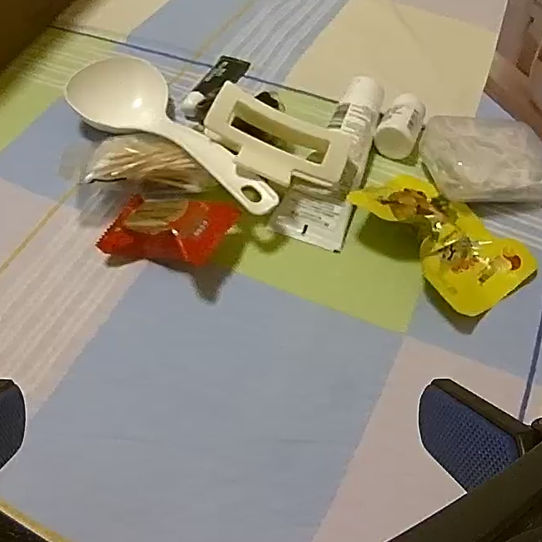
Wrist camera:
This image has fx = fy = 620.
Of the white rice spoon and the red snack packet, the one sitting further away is the white rice spoon.
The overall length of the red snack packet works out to 7cm.
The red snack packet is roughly 3cm across.
